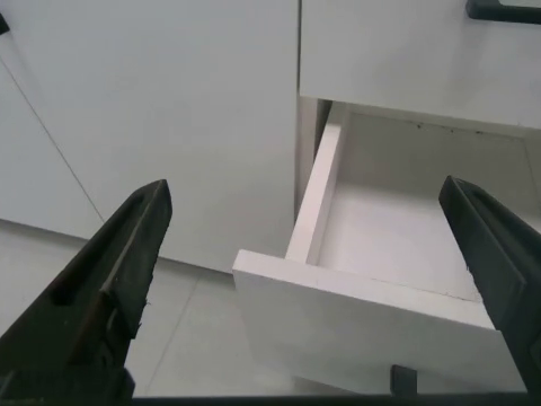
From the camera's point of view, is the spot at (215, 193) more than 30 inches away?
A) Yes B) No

B) No

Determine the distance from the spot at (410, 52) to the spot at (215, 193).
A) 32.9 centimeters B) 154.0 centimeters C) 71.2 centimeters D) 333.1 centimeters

A) 32.9 centimeters

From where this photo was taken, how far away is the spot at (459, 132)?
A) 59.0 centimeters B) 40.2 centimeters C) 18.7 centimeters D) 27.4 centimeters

A) 59.0 centimeters

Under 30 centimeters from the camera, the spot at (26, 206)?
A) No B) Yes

A) No

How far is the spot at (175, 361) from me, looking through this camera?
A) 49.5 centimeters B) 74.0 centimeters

B) 74.0 centimeters

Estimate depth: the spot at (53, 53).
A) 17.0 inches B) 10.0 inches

A) 17.0 inches

